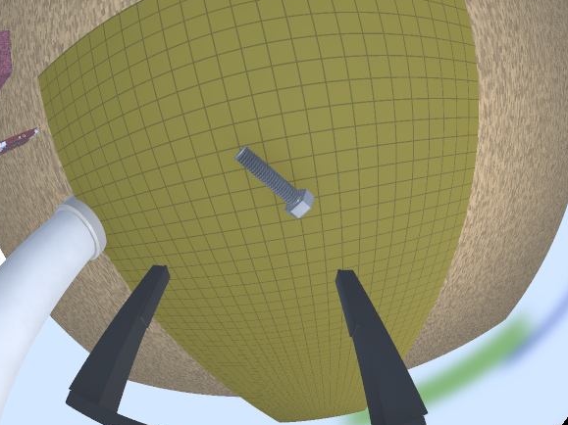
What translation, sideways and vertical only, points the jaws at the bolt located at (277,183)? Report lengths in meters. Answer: right 0.015 meters; up 0.007 meters
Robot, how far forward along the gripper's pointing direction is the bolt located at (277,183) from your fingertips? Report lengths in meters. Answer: 0.101 meters
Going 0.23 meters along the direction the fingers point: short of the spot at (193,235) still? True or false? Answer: false
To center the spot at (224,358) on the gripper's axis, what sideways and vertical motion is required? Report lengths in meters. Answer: left 0.088 meters; down 0.387 meters
